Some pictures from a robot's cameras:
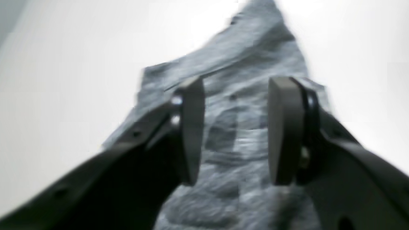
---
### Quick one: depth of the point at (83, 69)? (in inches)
11.0 inches

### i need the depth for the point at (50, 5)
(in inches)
12.4 inches

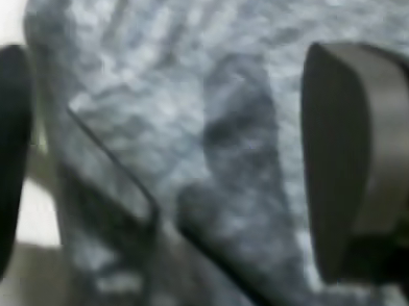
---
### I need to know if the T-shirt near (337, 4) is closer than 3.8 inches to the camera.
No

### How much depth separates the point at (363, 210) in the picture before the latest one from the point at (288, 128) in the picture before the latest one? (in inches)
0.9 inches

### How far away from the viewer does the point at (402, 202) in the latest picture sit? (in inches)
3.2 inches

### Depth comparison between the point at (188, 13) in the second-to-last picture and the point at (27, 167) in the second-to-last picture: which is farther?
The point at (27, 167) in the second-to-last picture

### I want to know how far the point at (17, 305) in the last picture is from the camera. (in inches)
6.5 inches

